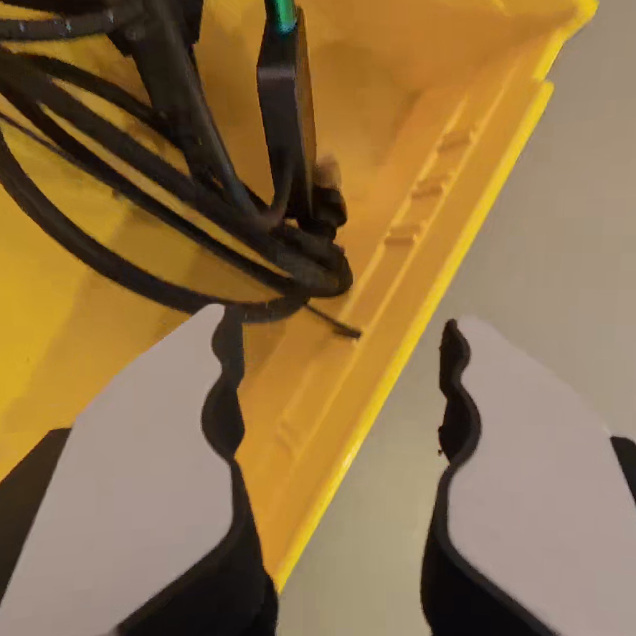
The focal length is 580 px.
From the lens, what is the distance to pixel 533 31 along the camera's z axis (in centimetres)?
23.1

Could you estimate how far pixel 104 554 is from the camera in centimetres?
6.9

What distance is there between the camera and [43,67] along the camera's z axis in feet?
0.755

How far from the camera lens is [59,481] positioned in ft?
0.263

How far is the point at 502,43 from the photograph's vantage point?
9.63 inches

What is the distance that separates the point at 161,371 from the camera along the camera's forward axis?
0.340ft

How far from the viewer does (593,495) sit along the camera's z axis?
0.251 feet
